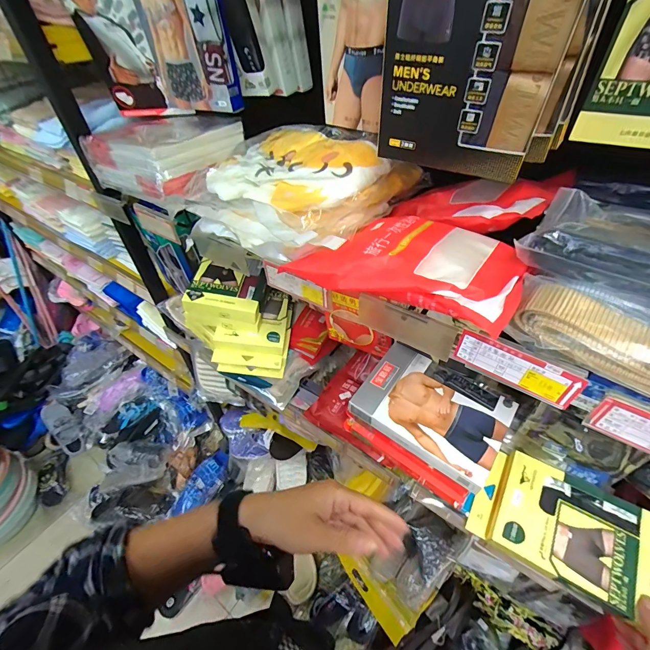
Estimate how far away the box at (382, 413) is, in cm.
49.5
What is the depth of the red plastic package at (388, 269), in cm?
34.9
